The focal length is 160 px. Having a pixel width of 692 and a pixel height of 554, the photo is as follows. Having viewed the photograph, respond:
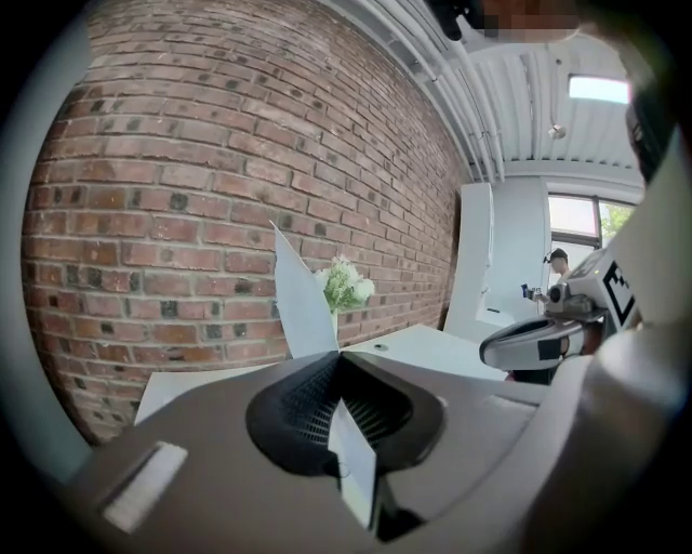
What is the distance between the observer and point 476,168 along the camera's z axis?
5.321 ft

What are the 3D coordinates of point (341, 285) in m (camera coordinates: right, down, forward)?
(-0.005, 0.022, 0.361)

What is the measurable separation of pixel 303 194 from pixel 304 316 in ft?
1.286

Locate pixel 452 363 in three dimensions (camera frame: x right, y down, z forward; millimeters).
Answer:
(426, 345, 524)

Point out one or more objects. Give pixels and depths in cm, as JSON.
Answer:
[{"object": "sheet", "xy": [301, 308], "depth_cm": 12.9}]

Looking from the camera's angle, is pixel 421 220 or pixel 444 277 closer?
pixel 421 220

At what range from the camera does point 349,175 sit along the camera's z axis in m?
0.497

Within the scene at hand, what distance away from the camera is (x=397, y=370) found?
0.245 ft

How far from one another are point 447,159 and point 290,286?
1647mm

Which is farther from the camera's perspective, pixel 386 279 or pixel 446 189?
pixel 446 189

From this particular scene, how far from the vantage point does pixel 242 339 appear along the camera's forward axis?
364 millimetres

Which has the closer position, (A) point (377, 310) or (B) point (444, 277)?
(A) point (377, 310)

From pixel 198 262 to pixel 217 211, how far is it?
0.389 ft

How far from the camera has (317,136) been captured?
15.77 inches

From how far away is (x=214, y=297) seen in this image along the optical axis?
0.315 m

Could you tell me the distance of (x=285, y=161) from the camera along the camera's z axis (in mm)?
364

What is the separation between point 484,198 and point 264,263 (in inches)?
64.38

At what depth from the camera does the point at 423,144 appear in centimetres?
79.5
